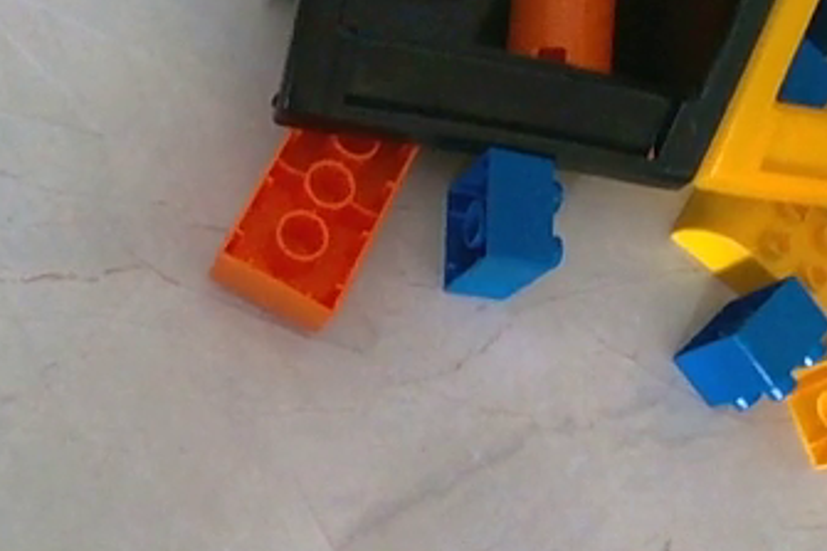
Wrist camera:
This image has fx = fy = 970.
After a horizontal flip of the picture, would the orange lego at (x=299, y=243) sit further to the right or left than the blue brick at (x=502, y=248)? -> right
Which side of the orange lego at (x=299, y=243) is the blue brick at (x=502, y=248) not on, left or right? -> left
